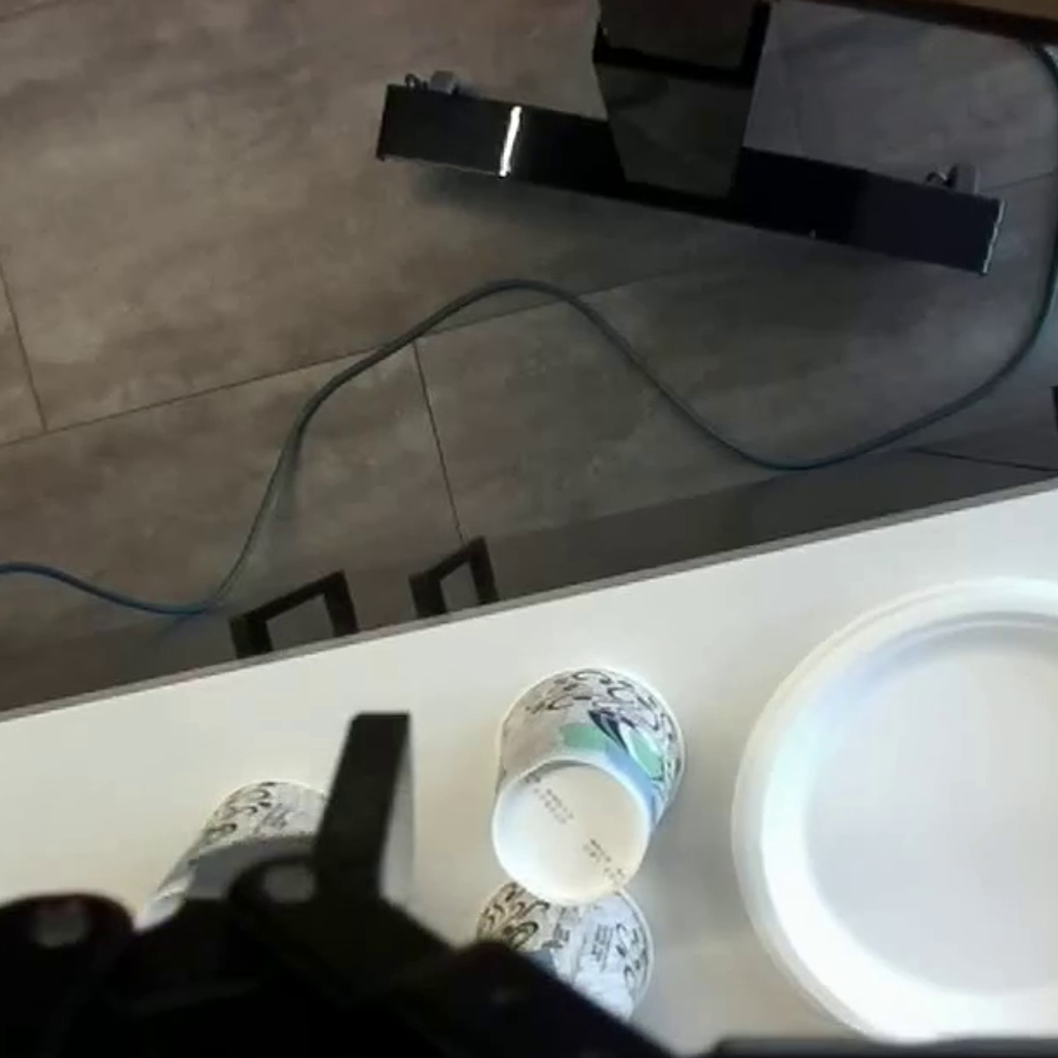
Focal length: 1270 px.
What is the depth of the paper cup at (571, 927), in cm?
59.8
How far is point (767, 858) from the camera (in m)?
0.578
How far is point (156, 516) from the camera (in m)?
1.523
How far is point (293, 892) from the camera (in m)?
0.114
